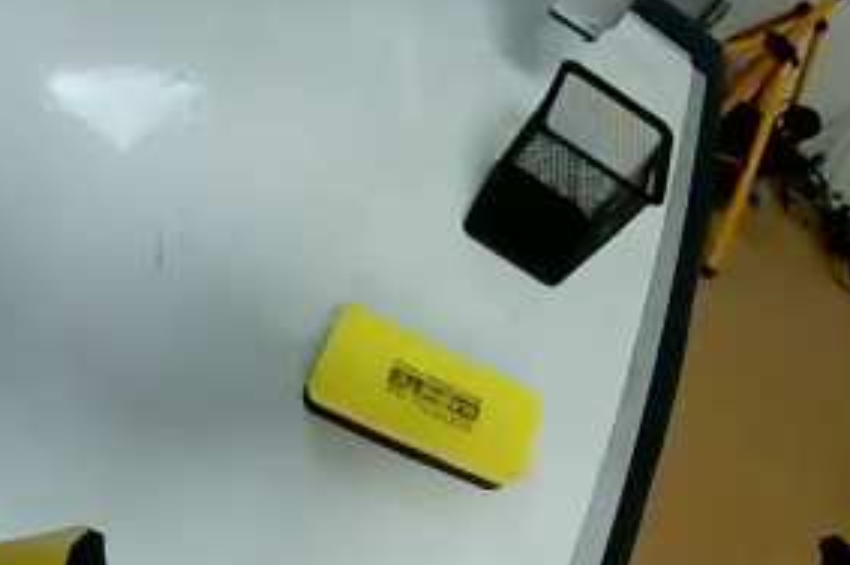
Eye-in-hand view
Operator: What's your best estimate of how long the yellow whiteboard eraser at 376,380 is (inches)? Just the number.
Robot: 4.2
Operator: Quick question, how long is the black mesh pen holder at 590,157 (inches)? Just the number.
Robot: 4.6
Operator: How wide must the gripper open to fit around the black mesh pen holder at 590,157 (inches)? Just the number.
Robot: 2.9
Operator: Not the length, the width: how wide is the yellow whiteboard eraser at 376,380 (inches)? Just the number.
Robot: 2.1
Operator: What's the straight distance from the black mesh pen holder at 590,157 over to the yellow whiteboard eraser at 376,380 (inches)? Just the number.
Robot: 5.9
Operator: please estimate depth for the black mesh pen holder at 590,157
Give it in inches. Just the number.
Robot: 12.1
